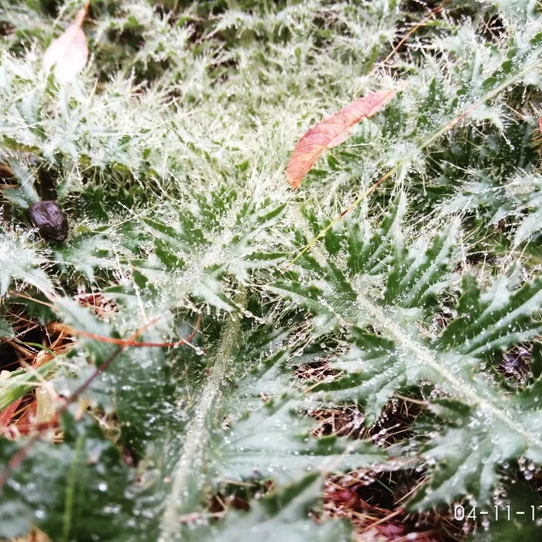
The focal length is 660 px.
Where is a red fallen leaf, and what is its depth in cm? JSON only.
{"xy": [331, 134], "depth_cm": 24.1}
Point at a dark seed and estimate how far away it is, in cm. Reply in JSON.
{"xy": [49, 220], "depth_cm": 22.6}
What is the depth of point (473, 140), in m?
0.23
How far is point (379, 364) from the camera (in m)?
0.20
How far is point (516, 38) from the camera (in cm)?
22.3
